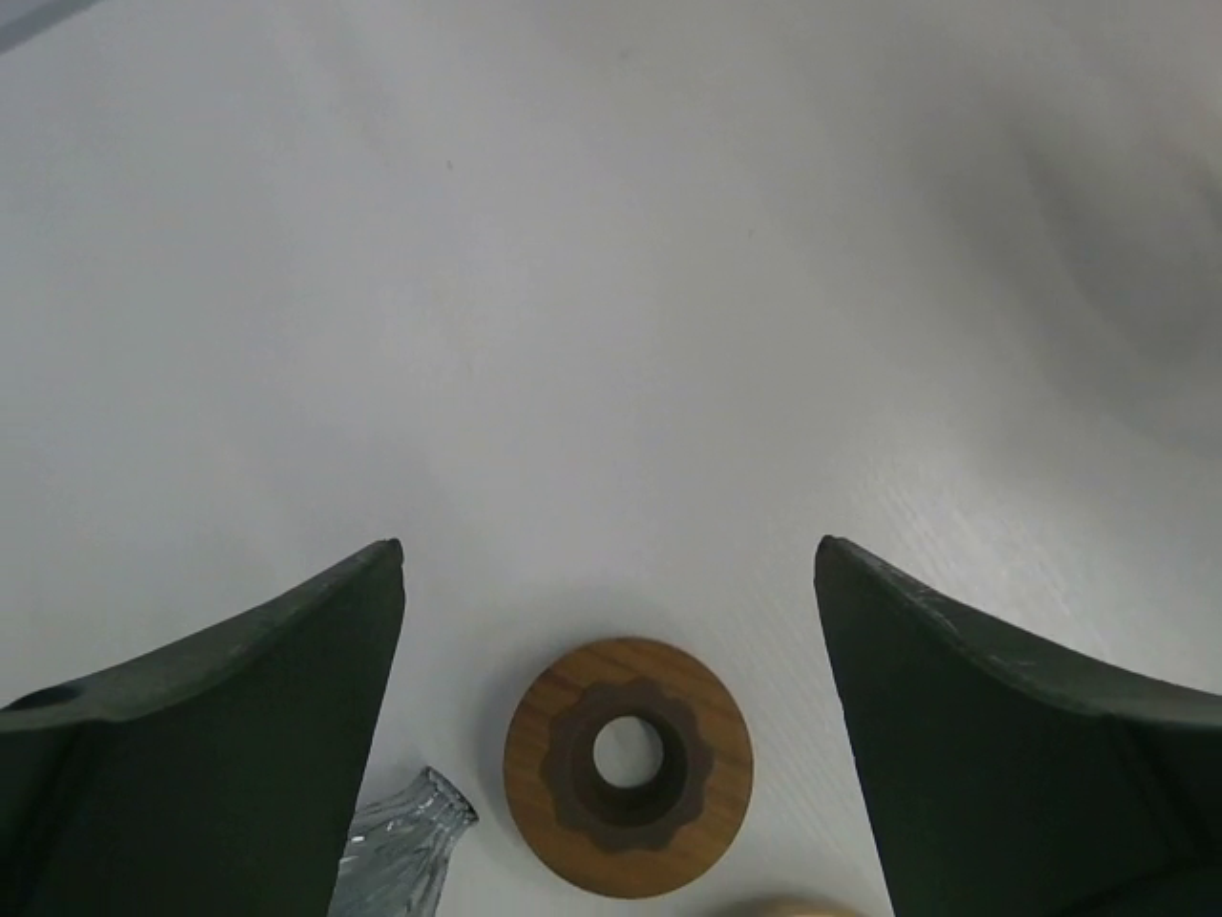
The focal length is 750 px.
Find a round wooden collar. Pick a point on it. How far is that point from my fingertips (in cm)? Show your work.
Where the fingertips would meet: pixel (608, 553), depth ≈ 14.9 cm
Round wooden collar: pixel (638, 841), depth ≈ 29.1 cm
Ahead = object depth - fingertip depth = 29.1 - 14.9 = 14.2 cm
Right of the fingertips ≈ 1.0 cm
Down from the fingertips ≈ 13.0 cm
Total distance = √(ahead² + right² + down²) = √(14.2² + 1.0² + 13.0²) = 19.3 cm
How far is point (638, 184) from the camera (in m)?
0.361
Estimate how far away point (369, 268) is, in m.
0.356
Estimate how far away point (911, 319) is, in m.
0.347
